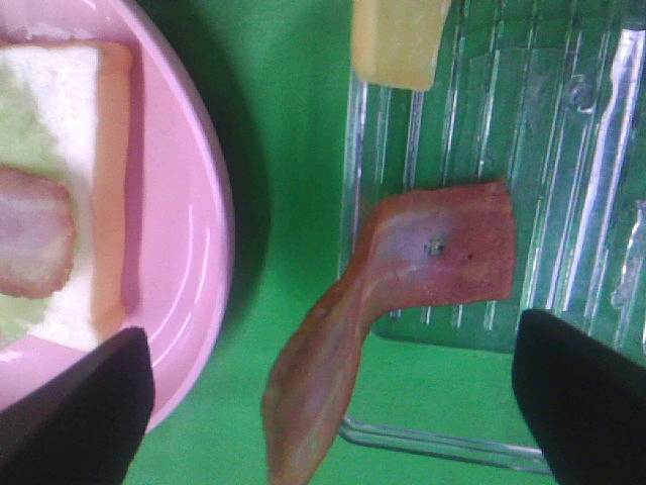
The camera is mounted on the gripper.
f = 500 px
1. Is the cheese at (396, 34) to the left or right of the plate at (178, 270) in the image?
right
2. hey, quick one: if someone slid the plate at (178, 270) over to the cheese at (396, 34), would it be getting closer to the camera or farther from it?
closer
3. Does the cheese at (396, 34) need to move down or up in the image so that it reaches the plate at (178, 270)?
down
